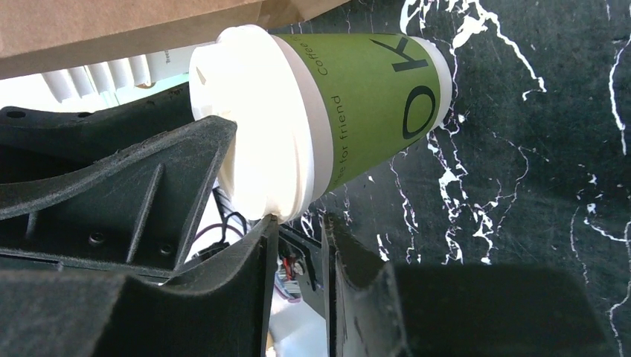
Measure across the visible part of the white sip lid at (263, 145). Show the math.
Physical span ≈ 8.0 cm
Opposite edges: (220, 36), (292, 217)
Apparent span = √((292 - 220)² + (217 - 36)²) = 195 px
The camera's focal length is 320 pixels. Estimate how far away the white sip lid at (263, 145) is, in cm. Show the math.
Depth = focal length · physical span / apparent span = 320 · 8.0 / 195 = 13.1 cm
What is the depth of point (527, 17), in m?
0.138
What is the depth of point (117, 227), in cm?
14.9
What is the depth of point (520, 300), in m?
0.031
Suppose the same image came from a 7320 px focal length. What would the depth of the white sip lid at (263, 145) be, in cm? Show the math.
Depth = focal length · physical span / apparent span = 7320 · 8.0 / 195 = 300.3 cm
